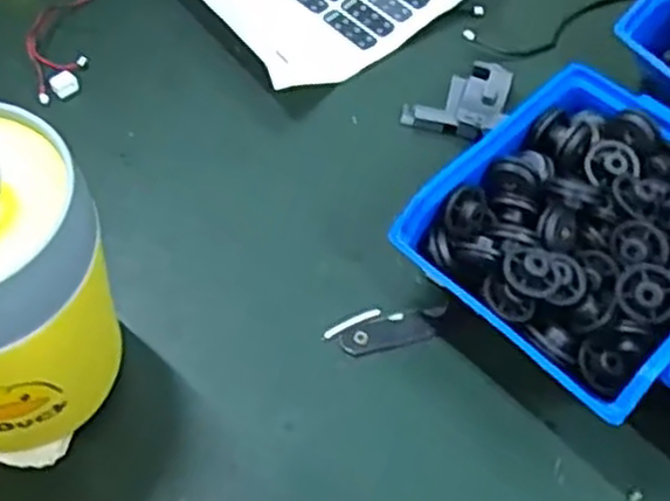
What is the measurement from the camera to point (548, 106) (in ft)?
1.34

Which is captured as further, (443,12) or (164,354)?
(443,12)

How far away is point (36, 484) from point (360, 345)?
0.15 metres

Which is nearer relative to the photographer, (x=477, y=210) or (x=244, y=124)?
(x=477, y=210)

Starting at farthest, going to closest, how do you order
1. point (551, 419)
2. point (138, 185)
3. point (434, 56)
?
1. point (434, 56)
2. point (138, 185)
3. point (551, 419)

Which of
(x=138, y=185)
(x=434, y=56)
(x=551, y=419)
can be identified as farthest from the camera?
(x=434, y=56)

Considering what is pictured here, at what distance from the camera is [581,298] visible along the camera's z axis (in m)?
0.38

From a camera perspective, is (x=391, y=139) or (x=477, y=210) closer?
(x=477, y=210)

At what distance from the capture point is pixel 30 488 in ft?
1.18

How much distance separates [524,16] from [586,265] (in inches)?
8.39

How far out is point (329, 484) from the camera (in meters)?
0.37

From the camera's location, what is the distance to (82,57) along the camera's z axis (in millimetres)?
491

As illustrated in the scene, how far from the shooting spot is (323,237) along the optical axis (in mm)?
437

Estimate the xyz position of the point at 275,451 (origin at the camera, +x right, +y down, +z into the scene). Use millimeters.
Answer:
(-26, 85, 372)

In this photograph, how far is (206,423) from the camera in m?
0.38

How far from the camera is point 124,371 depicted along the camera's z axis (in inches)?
15.23

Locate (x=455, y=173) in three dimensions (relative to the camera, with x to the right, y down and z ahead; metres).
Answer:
(0.053, -0.035, 0.384)

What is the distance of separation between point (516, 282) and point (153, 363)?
0.540 feet

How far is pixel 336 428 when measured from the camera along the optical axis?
1.245 ft

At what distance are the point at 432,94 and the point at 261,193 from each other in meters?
0.12

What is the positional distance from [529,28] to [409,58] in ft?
0.27

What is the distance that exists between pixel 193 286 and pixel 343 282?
0.07m

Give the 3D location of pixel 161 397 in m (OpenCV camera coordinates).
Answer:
(-0.078, 0.066, 0.384)
